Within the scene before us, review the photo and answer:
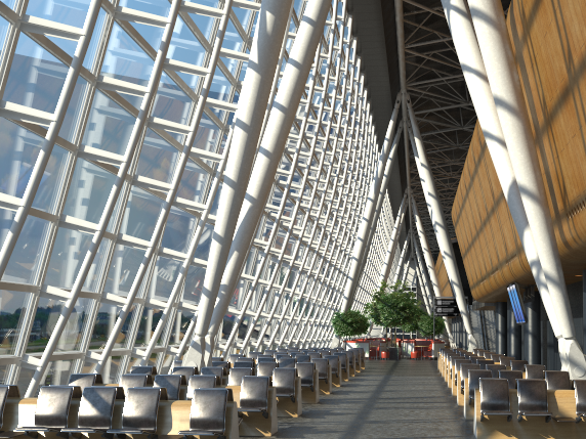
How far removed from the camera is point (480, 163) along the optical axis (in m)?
27.9

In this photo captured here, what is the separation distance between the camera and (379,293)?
5091 cm

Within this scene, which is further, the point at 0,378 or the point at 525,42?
the point at 525,42

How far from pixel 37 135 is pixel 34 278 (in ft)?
7.59

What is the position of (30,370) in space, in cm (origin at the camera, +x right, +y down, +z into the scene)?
(-421, 243, 1437)

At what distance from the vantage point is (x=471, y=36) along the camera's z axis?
20.6 metres

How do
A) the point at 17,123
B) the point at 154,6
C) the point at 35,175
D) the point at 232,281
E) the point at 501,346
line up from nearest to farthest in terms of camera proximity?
the point at 35,175 < the point at 17,123 < the point at 154,6 < the point at 232,281 < the point at 501,346

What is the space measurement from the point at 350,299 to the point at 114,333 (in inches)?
1437

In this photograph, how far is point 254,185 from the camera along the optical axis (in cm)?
2012

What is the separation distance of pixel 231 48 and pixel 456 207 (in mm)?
22694

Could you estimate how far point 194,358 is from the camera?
18402 mm

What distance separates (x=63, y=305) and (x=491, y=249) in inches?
761

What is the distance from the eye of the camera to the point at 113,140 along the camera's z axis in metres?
15.6

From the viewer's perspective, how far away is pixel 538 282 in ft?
61.4

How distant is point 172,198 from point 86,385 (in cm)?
417

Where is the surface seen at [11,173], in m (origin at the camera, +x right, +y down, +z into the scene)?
(-3.81, -0.62, 12.31)

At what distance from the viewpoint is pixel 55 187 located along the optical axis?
542 inches

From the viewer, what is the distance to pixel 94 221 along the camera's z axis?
15.6 m

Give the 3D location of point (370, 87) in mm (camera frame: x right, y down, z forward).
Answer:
(3969, -6748, 46882)

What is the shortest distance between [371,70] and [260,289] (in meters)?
15.7

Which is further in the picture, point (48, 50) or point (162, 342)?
point (162, 342)

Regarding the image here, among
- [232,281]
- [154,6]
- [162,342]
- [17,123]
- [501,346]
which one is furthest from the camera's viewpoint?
[501,346]

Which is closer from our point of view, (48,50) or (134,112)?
(48,50)
